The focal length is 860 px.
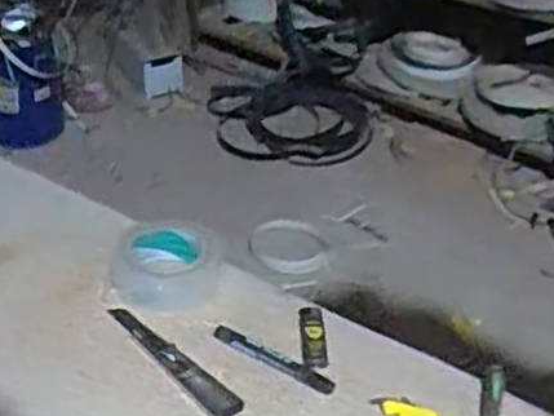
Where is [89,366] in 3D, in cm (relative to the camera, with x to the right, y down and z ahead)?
(-17.9, 15.2, 80.0)

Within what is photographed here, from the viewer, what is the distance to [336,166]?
2.88 m

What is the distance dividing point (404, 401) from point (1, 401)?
36.8cm

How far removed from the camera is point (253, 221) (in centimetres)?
277.4

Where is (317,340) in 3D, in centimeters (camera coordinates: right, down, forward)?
(3.8, 12.8, 83.4)

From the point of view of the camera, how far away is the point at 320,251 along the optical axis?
2495 millimetres

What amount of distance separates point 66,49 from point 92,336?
2.00 m

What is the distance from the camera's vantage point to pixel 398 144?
113.46 inches

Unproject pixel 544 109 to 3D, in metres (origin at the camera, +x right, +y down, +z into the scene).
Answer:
(0.774, -0.284, 2.673)

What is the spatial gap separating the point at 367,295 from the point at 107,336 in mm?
1601

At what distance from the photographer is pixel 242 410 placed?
30.16 inches

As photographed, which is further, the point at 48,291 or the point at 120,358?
the point at 48,291

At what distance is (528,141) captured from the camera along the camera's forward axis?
2710 millimetres

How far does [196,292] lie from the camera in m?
0.88

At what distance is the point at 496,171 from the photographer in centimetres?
272.0

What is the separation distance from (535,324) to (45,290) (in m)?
1.79

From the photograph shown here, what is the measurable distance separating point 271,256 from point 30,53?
108.2 cm

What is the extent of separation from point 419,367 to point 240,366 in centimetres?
16.3

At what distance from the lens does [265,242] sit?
8.415 feet
